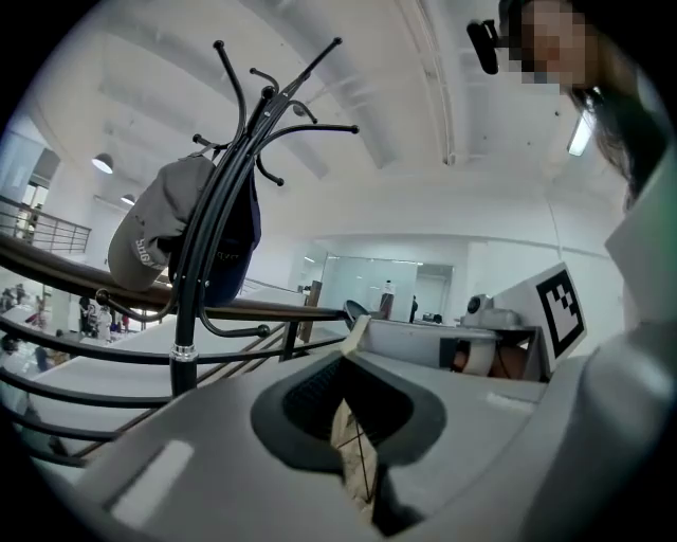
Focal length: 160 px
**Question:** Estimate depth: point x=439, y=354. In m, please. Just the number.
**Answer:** 0.09

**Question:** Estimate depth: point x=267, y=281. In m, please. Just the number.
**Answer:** 3.70

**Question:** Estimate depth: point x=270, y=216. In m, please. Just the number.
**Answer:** 4.22

